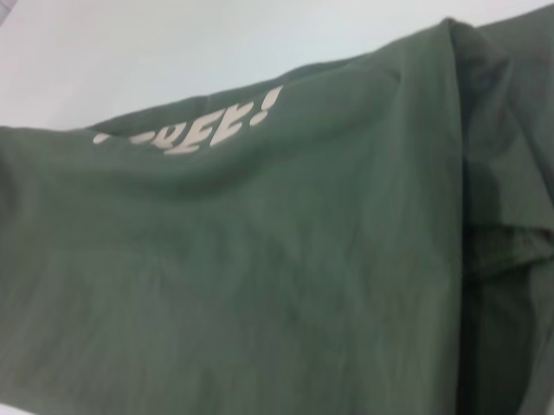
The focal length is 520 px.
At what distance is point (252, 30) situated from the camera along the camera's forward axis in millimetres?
462

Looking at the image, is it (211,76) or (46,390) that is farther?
(211,76)

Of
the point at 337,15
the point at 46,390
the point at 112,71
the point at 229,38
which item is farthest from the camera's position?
the point at 112,71

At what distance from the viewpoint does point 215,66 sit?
465 mm

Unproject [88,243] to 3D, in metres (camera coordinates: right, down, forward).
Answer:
(-0.150, 0.027, 0.409)

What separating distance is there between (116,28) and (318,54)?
34.1 centimetres

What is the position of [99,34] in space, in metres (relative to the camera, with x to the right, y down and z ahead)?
(-0.225, -0.216, 0.652)

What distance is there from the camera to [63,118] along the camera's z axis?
22.75 inches

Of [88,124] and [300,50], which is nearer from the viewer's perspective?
[300,50]

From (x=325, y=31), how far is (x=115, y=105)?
23.8cm

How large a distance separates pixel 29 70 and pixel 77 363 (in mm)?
513

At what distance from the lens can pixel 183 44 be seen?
520 millimetres

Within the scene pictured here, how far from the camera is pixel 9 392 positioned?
0.37 meters

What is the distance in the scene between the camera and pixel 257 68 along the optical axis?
42.7 centimetres

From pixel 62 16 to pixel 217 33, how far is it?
1.267 ft

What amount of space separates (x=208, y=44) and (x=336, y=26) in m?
0.14

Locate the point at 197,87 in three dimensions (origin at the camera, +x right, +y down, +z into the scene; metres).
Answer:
(-0.074, -0.107, 0.463)

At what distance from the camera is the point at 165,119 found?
446mm

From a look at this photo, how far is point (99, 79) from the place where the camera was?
581mm

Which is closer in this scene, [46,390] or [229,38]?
[46,390]

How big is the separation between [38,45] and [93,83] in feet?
0.79

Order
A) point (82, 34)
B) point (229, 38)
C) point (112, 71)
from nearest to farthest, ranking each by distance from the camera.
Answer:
1. point (229, 38)
2. point (112, 71)
3. point (82, 34)

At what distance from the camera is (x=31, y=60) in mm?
735
